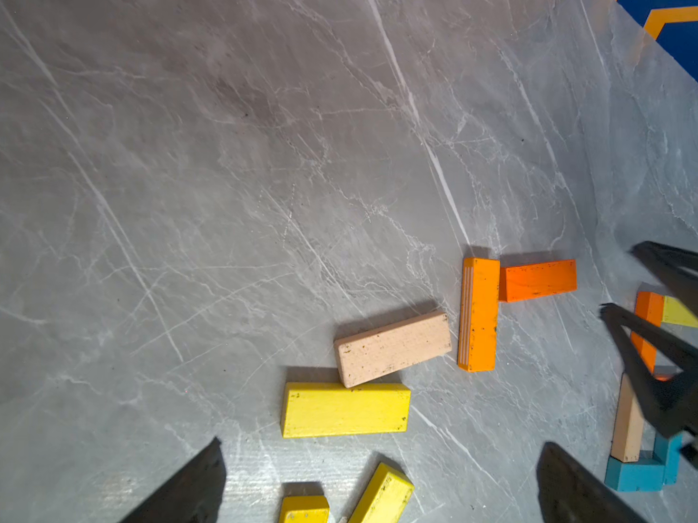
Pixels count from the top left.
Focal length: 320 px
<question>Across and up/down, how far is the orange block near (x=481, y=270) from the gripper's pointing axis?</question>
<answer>3.1 in right / 0.9 in down</answer>
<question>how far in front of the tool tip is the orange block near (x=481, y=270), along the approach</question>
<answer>6.9 in</answer>
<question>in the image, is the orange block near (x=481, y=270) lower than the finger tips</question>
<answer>no</answer>
